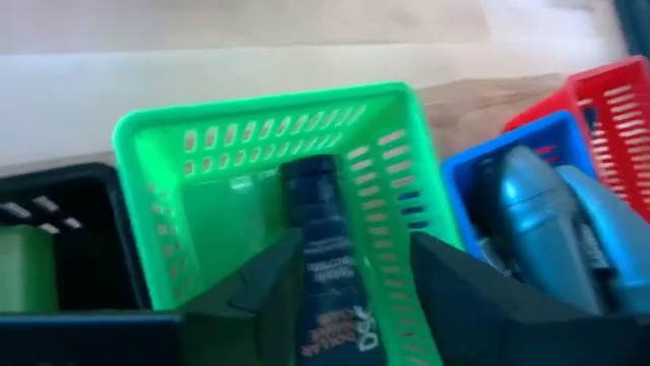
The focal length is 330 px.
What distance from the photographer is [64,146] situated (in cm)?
15.8

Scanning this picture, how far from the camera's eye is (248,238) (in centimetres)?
19.4

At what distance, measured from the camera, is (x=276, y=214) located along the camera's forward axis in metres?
0.203

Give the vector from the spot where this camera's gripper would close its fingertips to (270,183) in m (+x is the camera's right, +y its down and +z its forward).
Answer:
(-0.046, -0.021, 0.095)

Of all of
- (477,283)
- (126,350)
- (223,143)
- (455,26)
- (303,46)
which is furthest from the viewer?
(455,26)

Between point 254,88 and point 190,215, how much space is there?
0.090 m

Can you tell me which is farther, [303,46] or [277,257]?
[303,46]

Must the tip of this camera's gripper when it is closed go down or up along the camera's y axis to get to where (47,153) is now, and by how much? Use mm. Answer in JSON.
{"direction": "up", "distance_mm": 35}

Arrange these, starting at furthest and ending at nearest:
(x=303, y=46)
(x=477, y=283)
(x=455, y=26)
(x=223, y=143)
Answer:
(x=455, y=26), (x=303, y=46), (x=223, y=143), (x=477, y=283)

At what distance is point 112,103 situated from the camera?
0.564 feet

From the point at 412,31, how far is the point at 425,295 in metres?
0.274

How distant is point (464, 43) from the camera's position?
1.098ft

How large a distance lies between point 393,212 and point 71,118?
17.2 centimetres

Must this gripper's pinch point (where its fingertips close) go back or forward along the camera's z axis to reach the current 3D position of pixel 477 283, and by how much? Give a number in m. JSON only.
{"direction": "back", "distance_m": 0.041}

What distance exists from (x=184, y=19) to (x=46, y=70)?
77 mm

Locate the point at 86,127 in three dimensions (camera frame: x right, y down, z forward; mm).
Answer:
(-122, -30, 164)

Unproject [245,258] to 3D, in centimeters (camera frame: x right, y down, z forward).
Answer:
(-4.8, 4.2, 19.1)

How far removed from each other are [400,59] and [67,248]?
0.266 metres

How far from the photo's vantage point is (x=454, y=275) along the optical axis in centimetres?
7.5

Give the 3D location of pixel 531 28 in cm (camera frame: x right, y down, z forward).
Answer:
(25.6, -19.7, 40.8)

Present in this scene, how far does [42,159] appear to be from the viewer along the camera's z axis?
0.504ft

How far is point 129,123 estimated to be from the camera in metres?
0.111

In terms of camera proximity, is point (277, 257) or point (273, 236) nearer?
point (277, 257)

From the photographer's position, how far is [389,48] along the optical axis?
0.280 m

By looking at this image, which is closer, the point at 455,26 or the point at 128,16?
the point at 128,16

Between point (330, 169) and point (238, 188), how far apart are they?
5.6cm

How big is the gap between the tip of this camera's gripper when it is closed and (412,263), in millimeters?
19
